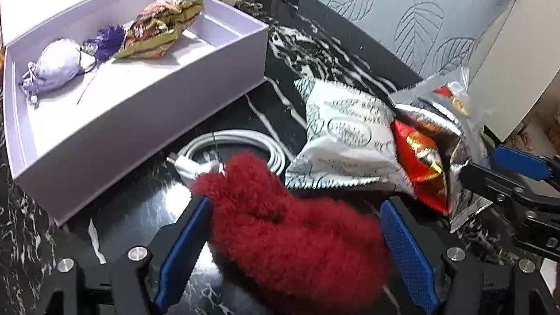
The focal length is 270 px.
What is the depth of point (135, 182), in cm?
16.6
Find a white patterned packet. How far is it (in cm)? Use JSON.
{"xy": [350, 148], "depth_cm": 15.9}
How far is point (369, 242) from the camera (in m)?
0.12
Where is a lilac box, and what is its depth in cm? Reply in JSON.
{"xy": [70, 146], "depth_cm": 11.8}
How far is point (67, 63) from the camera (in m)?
0.20
